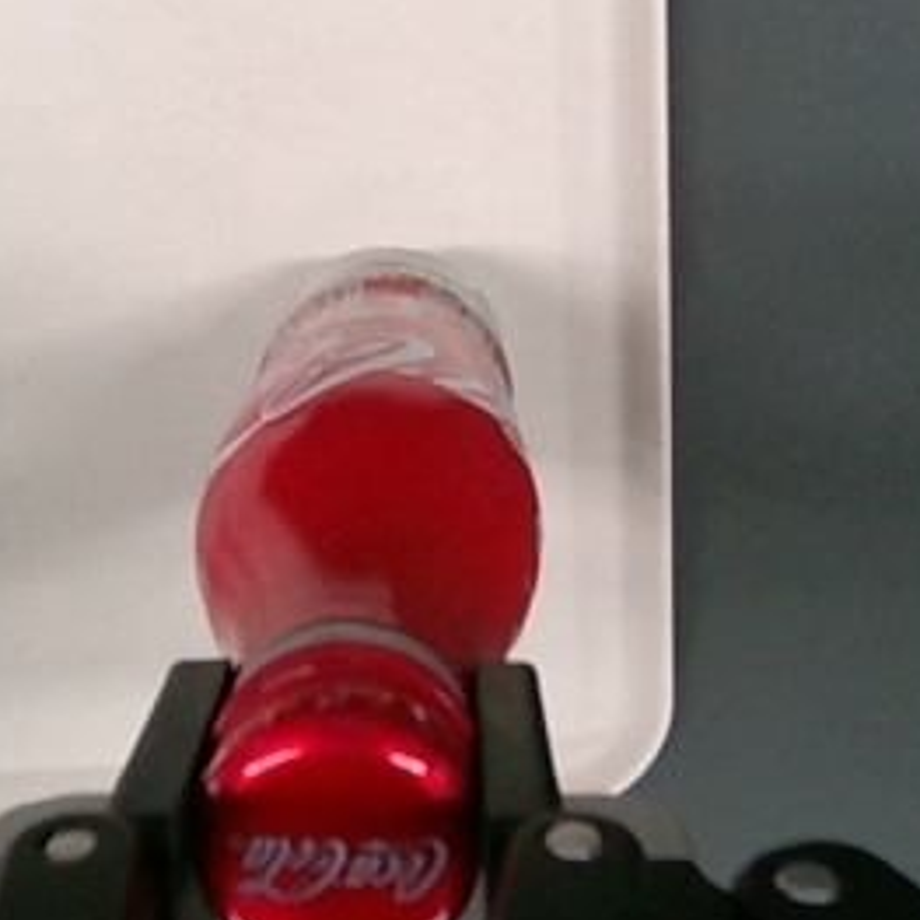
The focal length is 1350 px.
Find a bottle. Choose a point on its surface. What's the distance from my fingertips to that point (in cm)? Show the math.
Where the fingertips would meet: at (337, 737), depth ≈ 15.5 cm
Bottle: at (372, 498), depth ≈ 18.0 cm
Forward = object depth − fingertip depth = 18.0 − 15.5 = 2.5 cm
Right of the fingertips ≈ 0.3 cm
Down from the fingertips ≈ -2.3 cm
Total distance = √(forward² + right² + down²) = √(2.5² + 0.3² + (-2.3)²) = 3.4 cm
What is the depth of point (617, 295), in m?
0.33
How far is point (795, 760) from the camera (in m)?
0.37
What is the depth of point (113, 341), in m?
0.33
